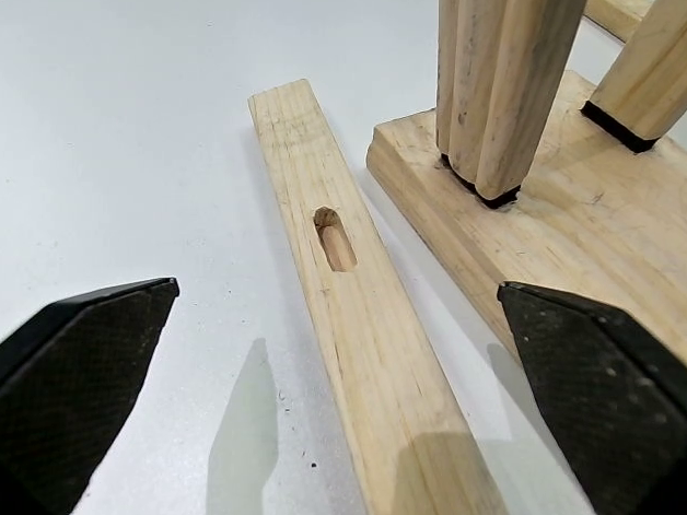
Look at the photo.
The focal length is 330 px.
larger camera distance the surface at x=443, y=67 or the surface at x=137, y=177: surface at x=137, y=177
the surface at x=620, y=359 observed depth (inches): 2.1
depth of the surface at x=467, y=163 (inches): 5.0
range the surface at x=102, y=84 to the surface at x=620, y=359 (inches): 11.1
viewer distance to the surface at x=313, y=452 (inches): 4.3
